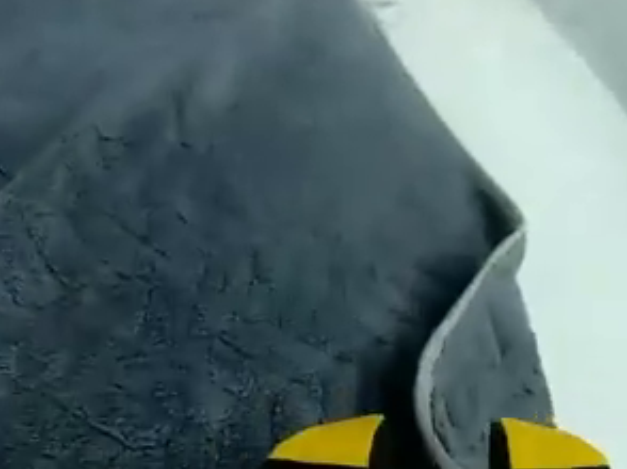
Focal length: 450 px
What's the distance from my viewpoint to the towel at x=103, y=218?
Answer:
5.2 in
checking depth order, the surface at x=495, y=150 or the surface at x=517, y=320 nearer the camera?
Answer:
the surface at x=517, y=320
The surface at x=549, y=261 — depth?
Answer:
9.9 in
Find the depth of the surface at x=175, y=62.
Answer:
7.2 in
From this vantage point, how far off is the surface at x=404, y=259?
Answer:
7.4 in
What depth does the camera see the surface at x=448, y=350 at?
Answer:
5.7 in
